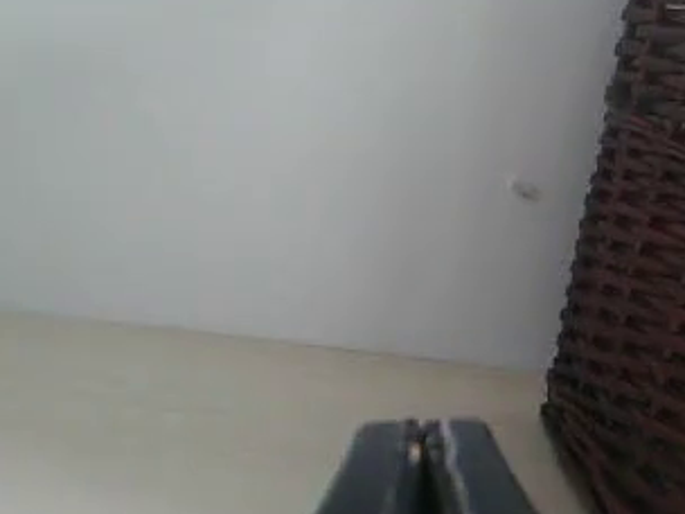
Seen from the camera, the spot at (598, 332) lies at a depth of 0.578 m.
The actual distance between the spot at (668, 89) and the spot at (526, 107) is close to 0.165 m.
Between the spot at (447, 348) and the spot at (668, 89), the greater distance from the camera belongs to the spot at (447, 348).
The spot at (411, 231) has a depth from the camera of 0.701 m.
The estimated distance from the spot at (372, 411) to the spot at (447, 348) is 0.094 m.
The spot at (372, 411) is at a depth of 0.656 m.
